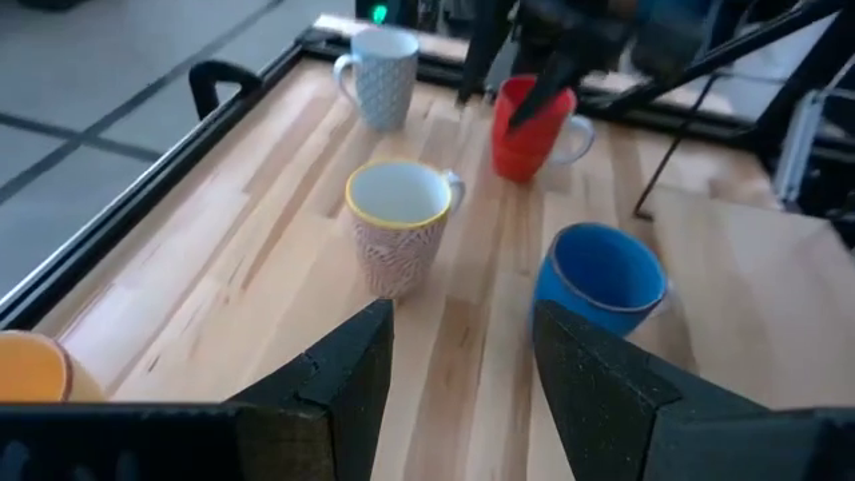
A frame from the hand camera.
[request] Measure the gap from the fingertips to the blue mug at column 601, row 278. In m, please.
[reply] 0.296
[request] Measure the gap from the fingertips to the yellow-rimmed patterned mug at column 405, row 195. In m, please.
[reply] 0.280
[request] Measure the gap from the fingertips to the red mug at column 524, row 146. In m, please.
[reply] 0.416
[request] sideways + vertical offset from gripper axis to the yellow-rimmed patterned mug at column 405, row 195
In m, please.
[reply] left by 0.033, down by 0.035
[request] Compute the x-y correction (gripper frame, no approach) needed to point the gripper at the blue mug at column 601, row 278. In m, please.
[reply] right by 0.137, down by 0.099
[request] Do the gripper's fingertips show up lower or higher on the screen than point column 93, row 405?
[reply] higher
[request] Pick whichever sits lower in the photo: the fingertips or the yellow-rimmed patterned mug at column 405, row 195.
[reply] the fingertips
